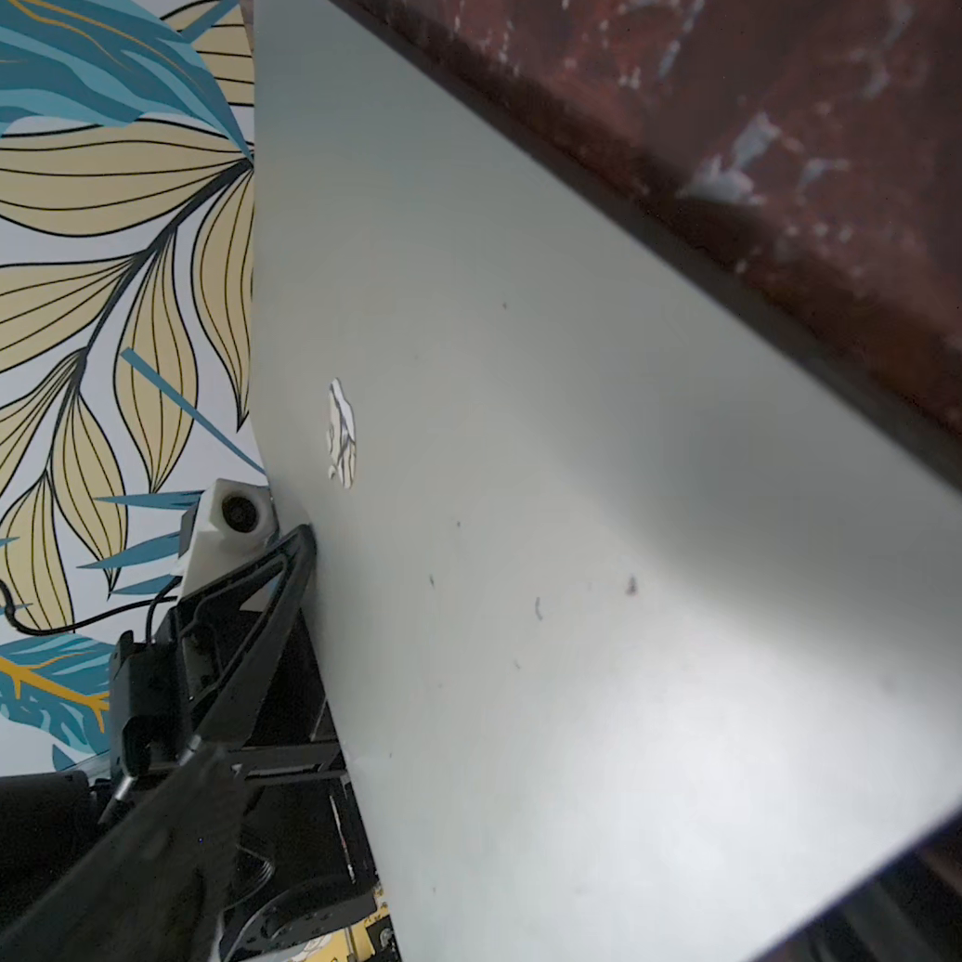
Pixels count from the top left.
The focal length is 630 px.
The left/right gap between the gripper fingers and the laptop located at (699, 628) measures 0.025 meters to the right.
